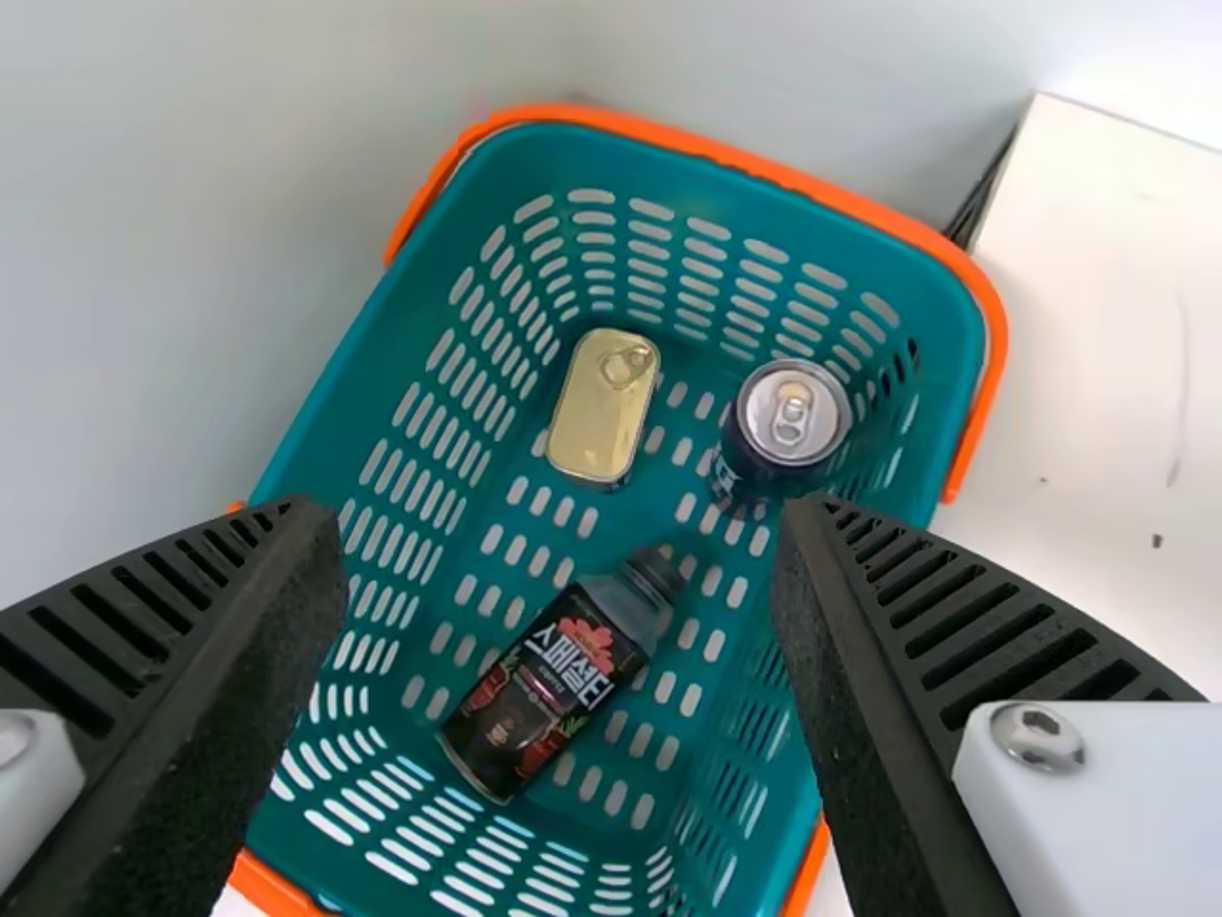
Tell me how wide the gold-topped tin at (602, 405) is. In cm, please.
5.6cm
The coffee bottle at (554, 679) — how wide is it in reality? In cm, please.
5.9cm
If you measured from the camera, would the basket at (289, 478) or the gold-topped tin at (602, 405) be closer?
the basket
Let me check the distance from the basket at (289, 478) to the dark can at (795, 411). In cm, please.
23.3cm
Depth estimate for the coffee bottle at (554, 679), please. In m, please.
0.413m
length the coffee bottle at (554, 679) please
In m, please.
0.163m
